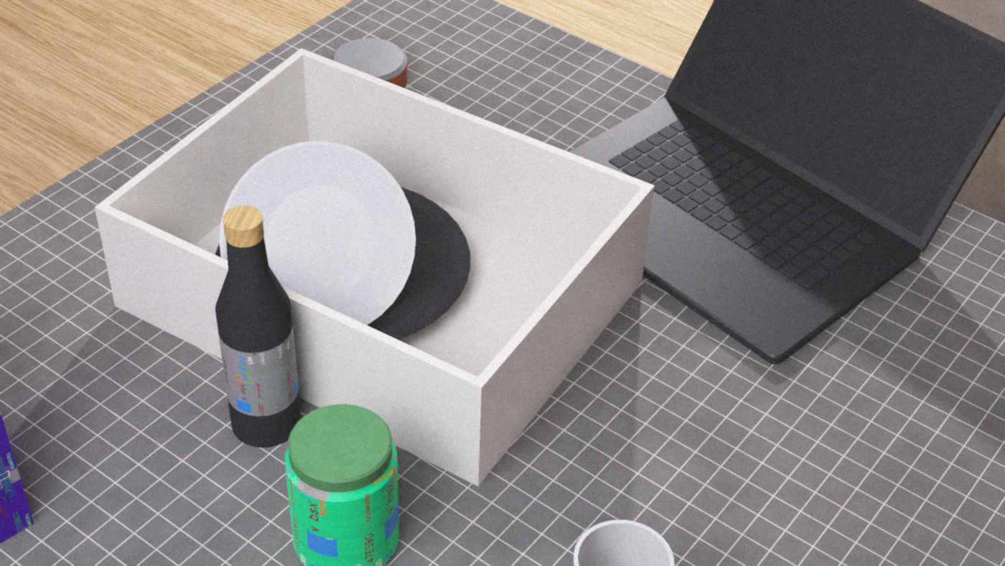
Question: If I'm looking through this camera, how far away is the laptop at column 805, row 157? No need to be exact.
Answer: about 1.5 meters

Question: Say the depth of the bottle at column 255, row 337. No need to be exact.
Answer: about 1.2 meters

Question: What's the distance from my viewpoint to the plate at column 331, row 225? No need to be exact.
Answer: about 1.3 meters

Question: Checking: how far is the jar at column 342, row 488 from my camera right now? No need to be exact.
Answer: about 1.1 meters

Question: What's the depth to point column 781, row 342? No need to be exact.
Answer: about 1.3 meters

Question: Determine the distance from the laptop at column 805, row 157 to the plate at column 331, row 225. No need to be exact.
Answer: about 0.5 meters

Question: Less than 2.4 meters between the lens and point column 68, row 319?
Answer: yes

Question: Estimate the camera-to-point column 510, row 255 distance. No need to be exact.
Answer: about 1.4 meters

